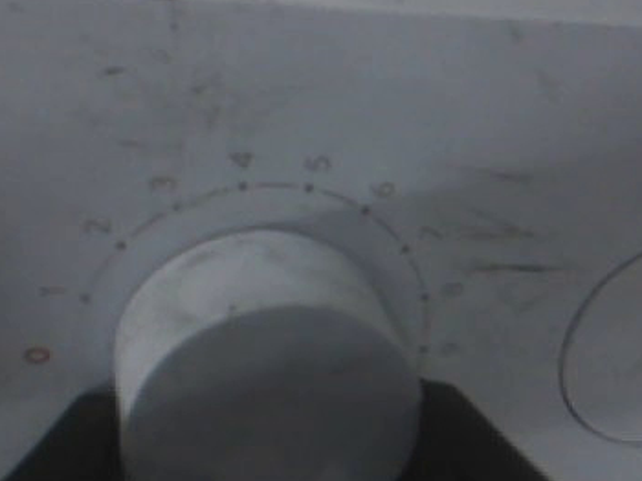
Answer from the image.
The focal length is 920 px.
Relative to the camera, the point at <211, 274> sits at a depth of 4.2 inches.
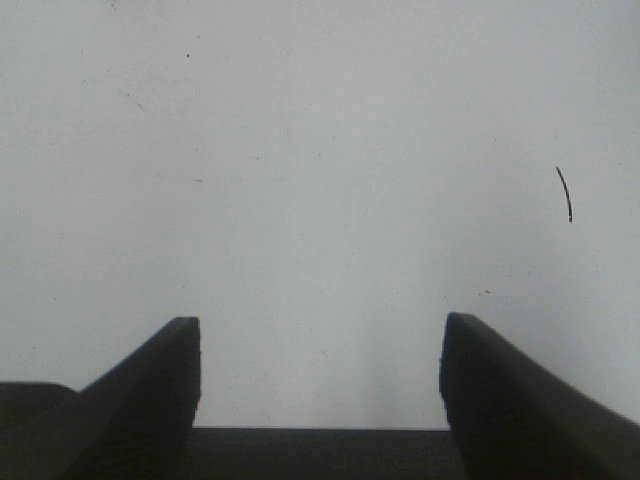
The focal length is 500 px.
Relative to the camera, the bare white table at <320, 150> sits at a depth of 14.5 inches.
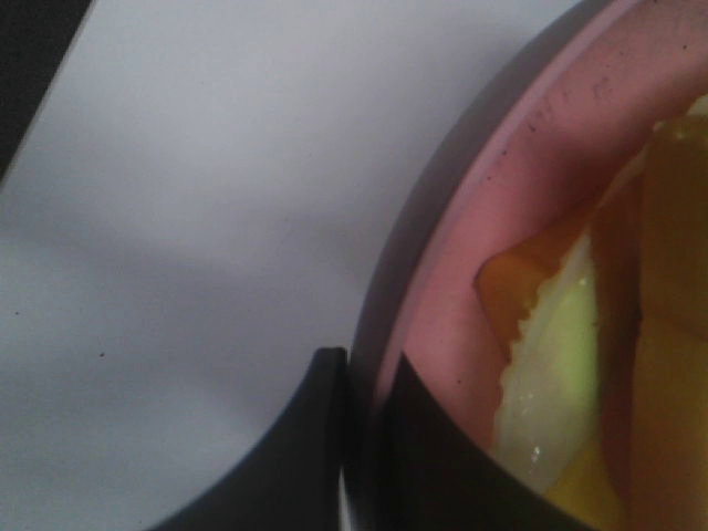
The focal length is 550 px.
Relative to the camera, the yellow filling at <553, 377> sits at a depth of 4.5 inches.
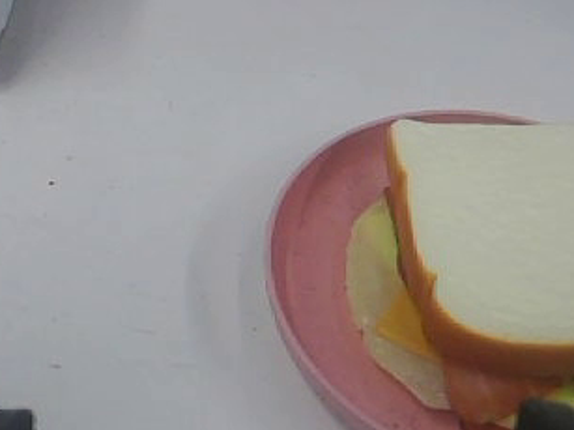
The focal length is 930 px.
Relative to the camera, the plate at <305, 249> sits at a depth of 17.7 inches.
